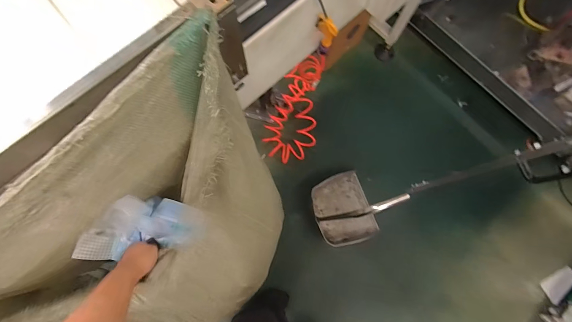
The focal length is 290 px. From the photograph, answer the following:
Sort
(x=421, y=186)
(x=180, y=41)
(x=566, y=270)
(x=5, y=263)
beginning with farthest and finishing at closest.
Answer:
(x=566, y=270) → (x=421, y=186) → (x=5, y=263) → (x=180, y=41)

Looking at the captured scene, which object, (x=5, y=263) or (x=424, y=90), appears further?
(x=424, y=90)

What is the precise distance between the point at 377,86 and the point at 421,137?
36.8 centimetres

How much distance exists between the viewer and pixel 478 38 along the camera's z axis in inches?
55.64

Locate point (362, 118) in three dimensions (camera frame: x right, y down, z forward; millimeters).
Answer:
(453, -250, 1745)

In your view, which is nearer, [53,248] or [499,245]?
[53,248]

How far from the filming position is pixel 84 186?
0.461 metres

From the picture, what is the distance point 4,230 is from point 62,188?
90mm

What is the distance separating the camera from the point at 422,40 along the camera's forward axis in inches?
58.29

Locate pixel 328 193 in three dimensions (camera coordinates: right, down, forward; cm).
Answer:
(18.8, 14.3, 129.8)

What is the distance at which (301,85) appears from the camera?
1336mm

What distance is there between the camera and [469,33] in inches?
55.75

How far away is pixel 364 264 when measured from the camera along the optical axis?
1.248m

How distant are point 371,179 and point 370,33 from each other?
31.47 inches

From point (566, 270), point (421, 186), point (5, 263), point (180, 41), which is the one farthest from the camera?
point (566, 270)

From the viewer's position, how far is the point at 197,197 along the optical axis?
56.7 cm

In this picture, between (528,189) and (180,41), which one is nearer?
(180,41)

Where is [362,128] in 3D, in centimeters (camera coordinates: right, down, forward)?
(46.0, -19.2, 176.1)

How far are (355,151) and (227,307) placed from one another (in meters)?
1.228

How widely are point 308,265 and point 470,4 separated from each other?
140.2 cm

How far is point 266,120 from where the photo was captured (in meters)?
1.379

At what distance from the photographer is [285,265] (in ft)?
4.073

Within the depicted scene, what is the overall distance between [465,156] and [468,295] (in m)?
0.634
